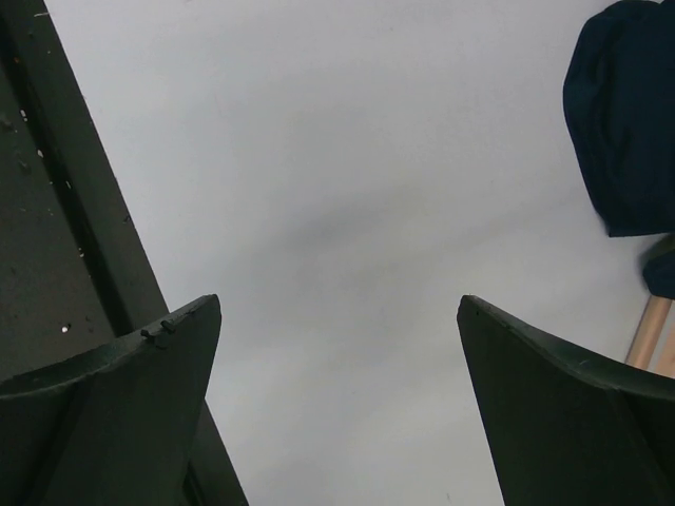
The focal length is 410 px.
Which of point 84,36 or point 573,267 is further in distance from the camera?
point 573,267

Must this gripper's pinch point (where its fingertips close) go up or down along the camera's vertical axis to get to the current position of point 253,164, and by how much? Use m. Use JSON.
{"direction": "up", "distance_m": 0.089}

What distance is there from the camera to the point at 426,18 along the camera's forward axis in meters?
0.35

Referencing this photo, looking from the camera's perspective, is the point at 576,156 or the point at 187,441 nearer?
the point at 187,441

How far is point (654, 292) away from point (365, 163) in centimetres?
31.2

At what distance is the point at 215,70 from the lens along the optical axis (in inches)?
12.59

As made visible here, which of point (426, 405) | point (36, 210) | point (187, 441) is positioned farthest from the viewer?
point (426, 405)

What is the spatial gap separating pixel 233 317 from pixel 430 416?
197mm

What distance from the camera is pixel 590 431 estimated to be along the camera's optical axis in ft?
0.23

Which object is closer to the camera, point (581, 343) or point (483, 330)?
point (483, 330)

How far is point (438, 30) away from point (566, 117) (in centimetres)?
14.7

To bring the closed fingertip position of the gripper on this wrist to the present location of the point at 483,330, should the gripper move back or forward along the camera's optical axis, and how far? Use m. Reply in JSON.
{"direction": "back", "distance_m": 0.024}

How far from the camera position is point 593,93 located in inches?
14.83

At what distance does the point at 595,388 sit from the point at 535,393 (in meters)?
0.02

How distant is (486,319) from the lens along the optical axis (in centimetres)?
12.2

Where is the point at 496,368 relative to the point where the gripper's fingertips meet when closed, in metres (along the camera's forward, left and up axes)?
(-0.035, -0.044, -0.015)

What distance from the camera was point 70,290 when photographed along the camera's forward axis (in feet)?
1.00

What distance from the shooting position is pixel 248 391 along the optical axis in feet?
1.11

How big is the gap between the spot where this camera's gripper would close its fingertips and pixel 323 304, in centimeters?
19.9

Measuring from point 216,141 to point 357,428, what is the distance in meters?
0.27

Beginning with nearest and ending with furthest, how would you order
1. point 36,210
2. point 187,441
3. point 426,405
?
point 187,441, point 36,210, point 426,405

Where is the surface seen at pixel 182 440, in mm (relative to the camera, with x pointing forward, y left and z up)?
(115, 45, -52)

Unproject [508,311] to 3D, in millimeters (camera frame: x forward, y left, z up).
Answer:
(383, -155, -52)

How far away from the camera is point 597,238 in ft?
1.31

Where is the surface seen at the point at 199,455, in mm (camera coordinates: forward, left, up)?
(337, 117, -165)

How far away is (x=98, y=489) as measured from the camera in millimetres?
79

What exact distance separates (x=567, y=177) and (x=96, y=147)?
408 millimetres
